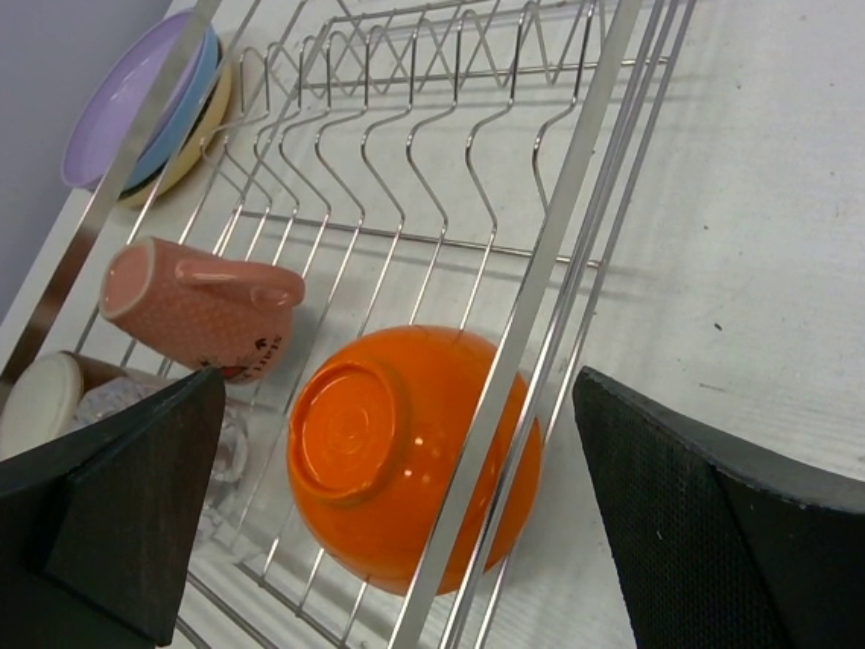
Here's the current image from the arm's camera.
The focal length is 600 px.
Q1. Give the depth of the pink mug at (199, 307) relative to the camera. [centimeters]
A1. Roughly 30.4 cm from the viewpoint.

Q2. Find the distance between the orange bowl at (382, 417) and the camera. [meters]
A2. Close to 0.220 m.

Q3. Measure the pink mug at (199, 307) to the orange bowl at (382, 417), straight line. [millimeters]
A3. They're about 133 mm apart.

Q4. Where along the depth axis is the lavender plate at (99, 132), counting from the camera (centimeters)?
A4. About 61.5 cm.

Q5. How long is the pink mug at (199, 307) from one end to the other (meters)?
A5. About 0.101 m, I think.

